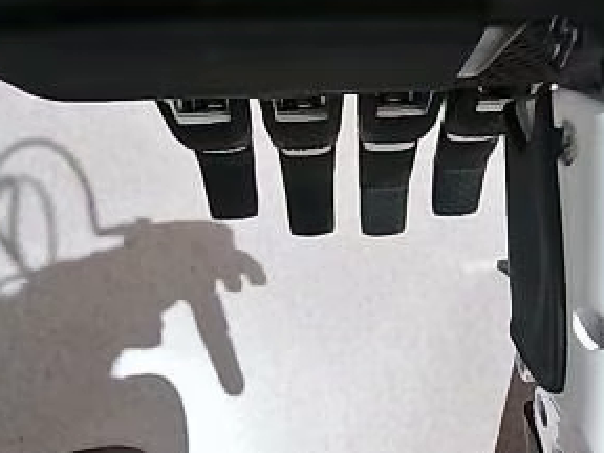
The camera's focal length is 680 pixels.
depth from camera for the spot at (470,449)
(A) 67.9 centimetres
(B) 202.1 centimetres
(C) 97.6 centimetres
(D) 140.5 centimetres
A

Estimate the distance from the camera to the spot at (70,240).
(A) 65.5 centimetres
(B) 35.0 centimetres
A

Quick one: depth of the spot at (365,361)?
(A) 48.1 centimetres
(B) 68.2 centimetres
B

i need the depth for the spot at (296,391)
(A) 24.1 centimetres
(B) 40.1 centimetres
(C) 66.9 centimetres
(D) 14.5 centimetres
C

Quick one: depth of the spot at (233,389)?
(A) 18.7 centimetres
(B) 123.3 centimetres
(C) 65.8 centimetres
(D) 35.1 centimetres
C

